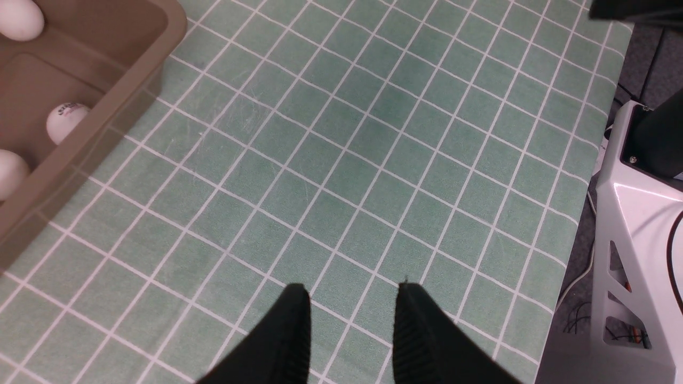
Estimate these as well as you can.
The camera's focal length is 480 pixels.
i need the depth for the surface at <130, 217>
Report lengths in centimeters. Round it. 39 cm.
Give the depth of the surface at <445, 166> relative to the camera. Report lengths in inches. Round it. 18 in.
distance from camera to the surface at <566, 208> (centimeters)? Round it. 47 cm.
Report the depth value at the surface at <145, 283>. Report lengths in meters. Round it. 0.37 m.
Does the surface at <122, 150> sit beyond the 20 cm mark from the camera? Yes.
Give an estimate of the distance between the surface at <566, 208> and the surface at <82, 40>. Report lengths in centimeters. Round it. 48 cm.
